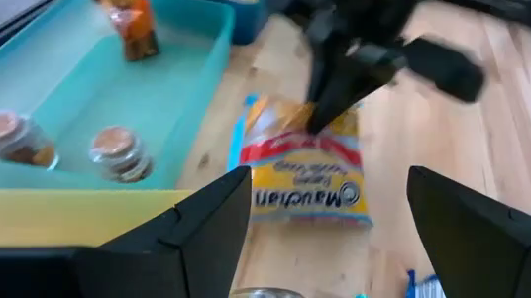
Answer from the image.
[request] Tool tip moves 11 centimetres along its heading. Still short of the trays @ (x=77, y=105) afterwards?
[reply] Yes.
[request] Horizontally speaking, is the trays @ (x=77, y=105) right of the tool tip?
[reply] No.
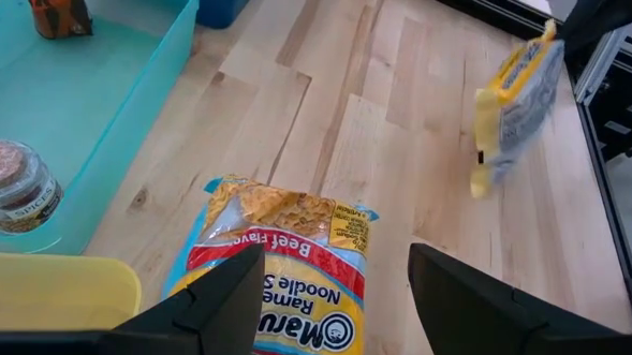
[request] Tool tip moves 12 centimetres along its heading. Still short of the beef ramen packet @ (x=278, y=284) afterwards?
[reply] No.
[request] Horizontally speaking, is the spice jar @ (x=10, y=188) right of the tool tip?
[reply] No.
